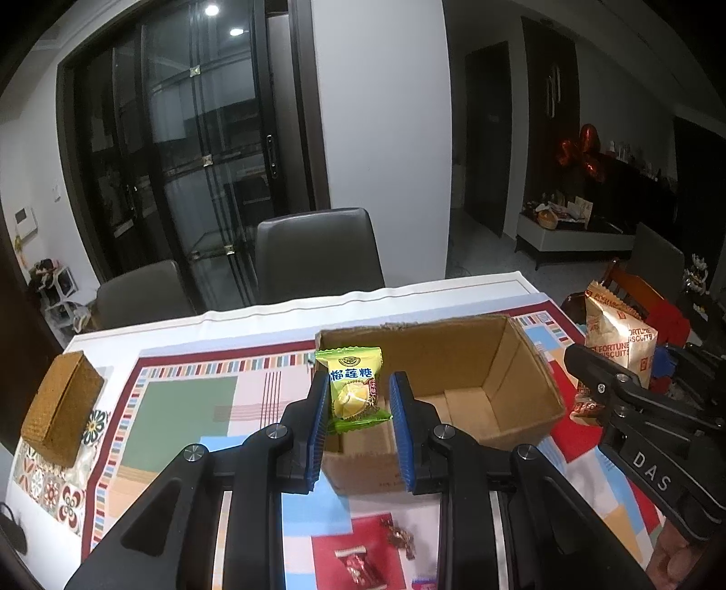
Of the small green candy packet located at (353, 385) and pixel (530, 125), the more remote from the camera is pixel (530, 125).
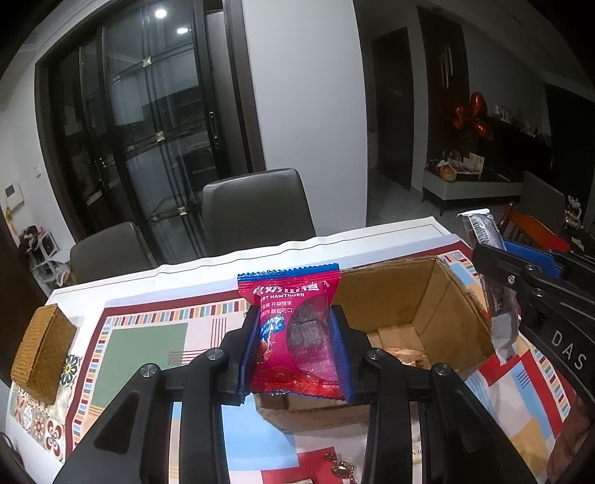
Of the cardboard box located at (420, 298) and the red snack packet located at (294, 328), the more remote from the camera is the cardboard box.
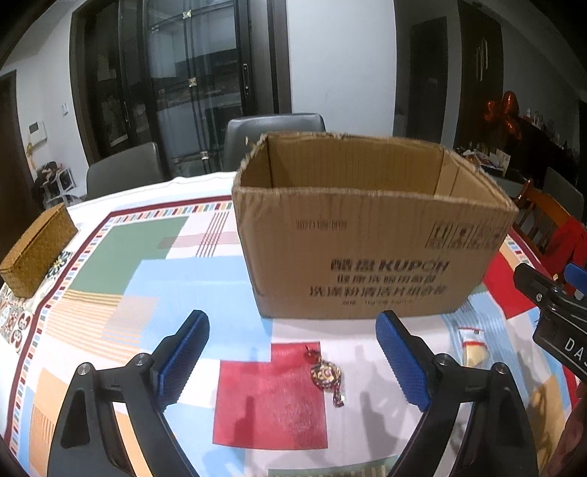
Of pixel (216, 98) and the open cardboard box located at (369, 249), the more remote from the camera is pixel (216, 98).
